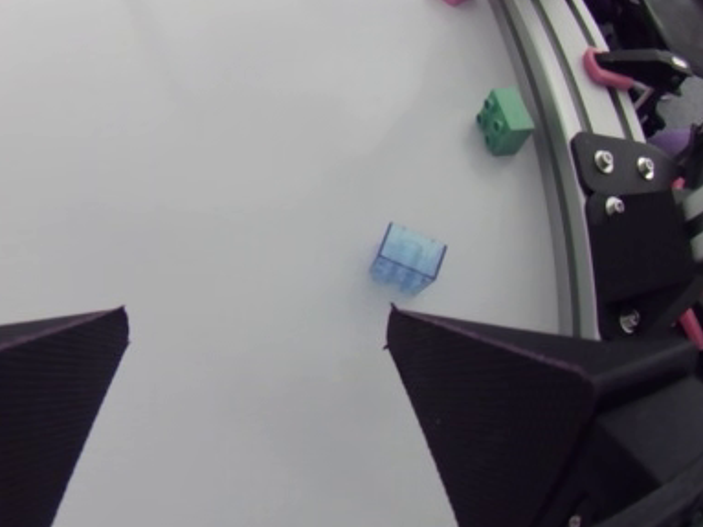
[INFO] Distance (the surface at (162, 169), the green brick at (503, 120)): 21.4 centimetres
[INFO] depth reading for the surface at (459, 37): 28.5 centimetres
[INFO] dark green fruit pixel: not in view
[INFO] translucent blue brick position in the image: (410, 257)
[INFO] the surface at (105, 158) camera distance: 23.2 centimetres
